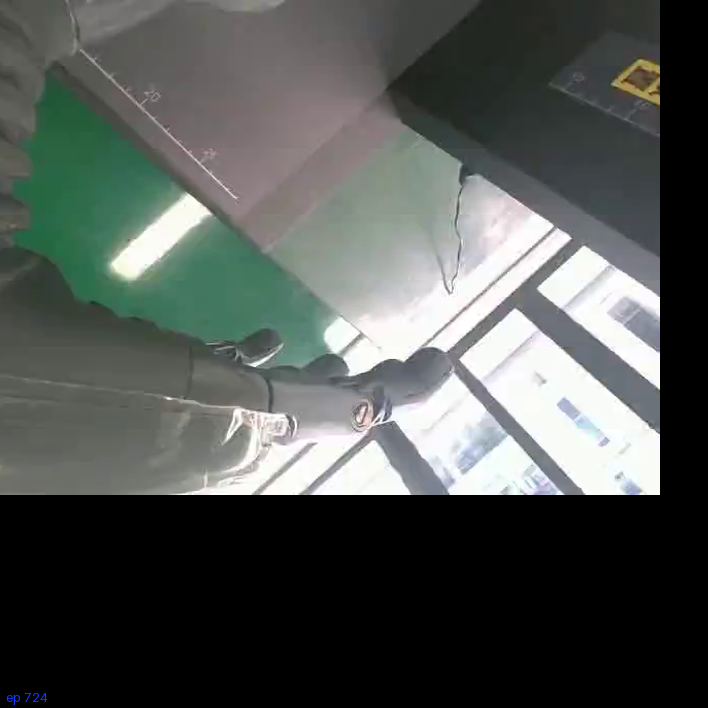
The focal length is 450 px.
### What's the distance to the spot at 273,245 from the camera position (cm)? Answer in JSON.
{"result_cm": 36.9}

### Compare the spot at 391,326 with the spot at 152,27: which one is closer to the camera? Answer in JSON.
{"result": "spot at 152,27"}

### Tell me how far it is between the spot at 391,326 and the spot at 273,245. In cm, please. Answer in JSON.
{"result_cm": 32.3}

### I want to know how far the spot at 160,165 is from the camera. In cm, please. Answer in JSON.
{"result_cm": 26.4}

